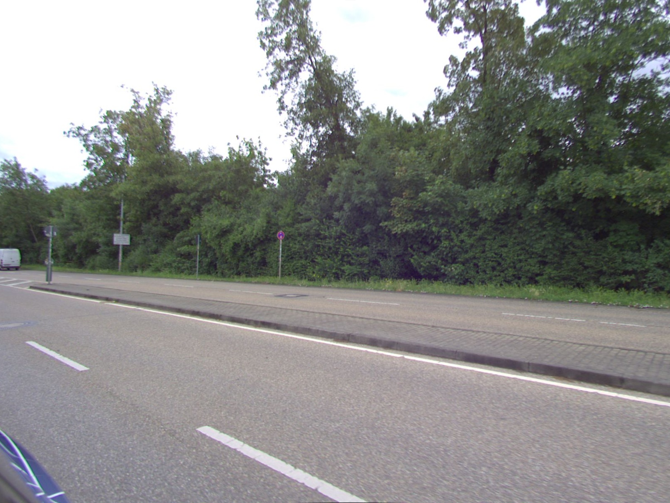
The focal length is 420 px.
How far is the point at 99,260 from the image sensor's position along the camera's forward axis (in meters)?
41.0

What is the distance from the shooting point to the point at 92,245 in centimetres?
4264

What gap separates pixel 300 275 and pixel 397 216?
7.11 m

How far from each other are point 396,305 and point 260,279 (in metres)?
13.6

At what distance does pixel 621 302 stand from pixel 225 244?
817 inches

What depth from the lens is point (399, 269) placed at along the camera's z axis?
18233mm

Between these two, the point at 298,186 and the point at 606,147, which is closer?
the point at 606,147

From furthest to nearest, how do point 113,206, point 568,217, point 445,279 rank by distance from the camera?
point 113,206 → point 445,279 → point 568,217

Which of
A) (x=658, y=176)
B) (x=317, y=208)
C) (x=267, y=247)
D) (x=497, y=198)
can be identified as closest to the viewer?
(x=658, y=176)

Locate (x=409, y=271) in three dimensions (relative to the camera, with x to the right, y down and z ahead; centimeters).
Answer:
(337, 89, 1861)

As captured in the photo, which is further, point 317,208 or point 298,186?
point 298,186

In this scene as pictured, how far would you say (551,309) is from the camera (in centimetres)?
1083

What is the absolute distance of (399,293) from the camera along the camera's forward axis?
53.2ft

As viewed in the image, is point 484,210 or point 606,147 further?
point 484,210

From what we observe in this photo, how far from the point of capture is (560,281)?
14.0 metres

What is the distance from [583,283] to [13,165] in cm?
6997

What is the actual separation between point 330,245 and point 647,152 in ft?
42.7

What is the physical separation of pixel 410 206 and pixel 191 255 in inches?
933

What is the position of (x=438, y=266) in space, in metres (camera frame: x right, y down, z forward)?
(4.24, 0.60, 16.99)

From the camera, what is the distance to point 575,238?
1375 cm

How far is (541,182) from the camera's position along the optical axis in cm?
1535

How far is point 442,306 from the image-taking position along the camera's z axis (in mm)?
12016

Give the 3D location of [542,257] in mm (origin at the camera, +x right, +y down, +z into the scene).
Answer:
(7333, 209, 14475)
